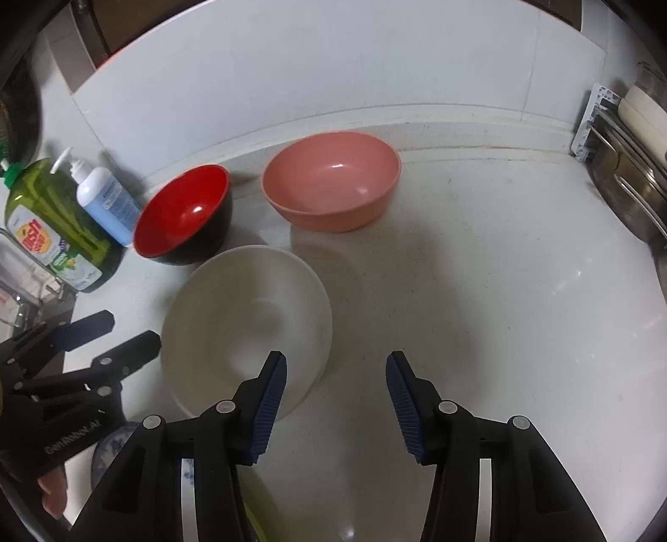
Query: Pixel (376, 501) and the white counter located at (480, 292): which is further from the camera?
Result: the white counter located at (480, 292)
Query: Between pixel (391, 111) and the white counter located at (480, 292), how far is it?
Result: 222 millimeters
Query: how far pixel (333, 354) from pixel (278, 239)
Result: 124 millimeters
